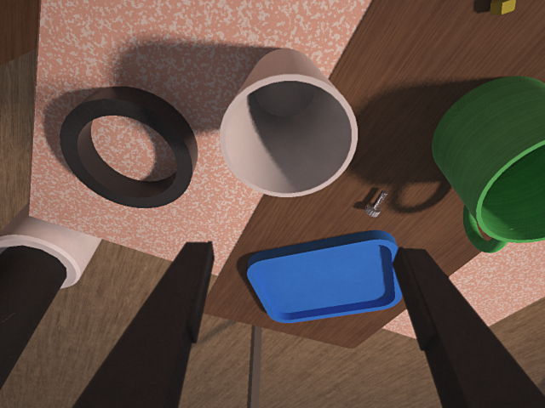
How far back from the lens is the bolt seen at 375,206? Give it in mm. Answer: 303 millimetres
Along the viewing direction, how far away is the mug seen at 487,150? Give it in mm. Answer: 204 millimetres
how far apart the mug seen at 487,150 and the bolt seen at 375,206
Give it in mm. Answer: 112 millimetres
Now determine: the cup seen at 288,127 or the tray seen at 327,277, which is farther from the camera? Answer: the tray
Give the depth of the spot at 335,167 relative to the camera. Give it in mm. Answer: 189 millimetres
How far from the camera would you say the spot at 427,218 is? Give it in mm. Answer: 324 millimetres
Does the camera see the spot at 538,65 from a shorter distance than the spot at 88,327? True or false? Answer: true
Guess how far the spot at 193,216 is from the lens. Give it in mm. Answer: 327 millimetres
